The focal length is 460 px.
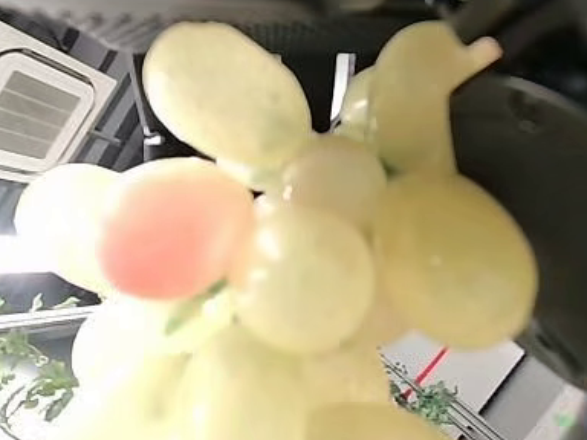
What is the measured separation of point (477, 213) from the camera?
0.248 feet

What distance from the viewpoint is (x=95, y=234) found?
6.6 centimetres

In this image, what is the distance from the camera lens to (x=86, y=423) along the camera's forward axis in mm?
71

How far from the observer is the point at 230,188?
0.072 metres

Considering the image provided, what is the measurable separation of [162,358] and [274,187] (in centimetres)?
3.3

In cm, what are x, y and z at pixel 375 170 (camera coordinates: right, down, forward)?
(1.4, -0.8, 7.9)

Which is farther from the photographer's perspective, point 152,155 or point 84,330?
point 152,155

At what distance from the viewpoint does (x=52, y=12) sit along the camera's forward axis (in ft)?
0.214

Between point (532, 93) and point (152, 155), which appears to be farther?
point (152, 155)

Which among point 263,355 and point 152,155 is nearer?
point 263,355

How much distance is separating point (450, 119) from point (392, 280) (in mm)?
28

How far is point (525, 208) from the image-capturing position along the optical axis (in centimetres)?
7.5

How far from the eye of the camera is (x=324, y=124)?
9.9cm

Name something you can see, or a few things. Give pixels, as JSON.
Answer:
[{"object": "ceiling vent", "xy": [14, 109]}]

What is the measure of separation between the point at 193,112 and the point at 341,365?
0.153ft

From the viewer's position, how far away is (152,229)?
66 millimetres

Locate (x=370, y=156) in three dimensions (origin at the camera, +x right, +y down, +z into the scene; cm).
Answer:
(1.3, -1.1, 8.0)
